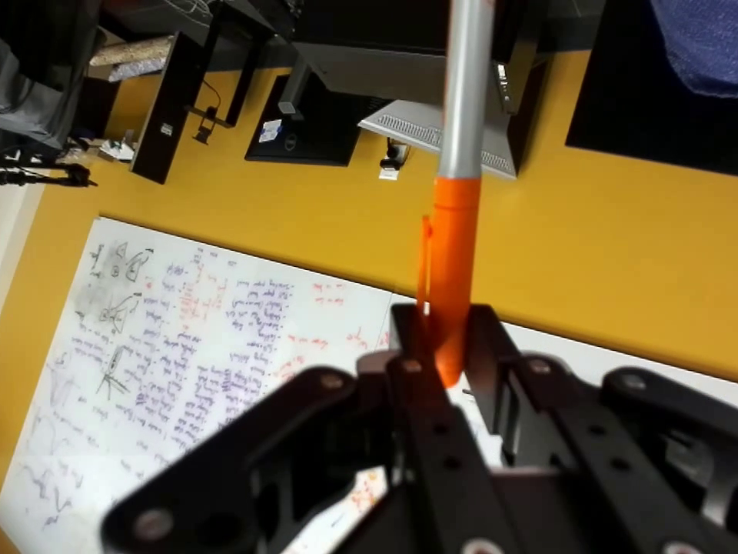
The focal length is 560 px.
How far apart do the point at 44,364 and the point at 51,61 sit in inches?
89.90

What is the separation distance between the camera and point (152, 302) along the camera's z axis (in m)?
2.663

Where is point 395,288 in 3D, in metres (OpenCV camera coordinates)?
(0.084, 0.038, 1.830)

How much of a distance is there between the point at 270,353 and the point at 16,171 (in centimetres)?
112.6

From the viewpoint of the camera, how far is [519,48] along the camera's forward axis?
1060 mm

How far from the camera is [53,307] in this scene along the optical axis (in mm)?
3243

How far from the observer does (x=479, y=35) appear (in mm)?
142

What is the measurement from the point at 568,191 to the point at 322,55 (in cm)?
75.3

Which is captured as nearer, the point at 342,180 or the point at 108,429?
the point at 342,180

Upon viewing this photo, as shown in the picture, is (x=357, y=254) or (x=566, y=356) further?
(x=357, y=254)

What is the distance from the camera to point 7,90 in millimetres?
1374

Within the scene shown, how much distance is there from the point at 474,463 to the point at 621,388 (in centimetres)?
4.8

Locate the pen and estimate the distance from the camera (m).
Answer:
(462, 131), 0.147 m

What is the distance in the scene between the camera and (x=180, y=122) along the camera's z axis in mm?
2788

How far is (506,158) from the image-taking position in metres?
1.548

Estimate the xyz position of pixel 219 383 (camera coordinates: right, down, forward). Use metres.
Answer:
(-0.609, 0.433, 2.267)

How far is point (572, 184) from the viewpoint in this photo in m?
1.543
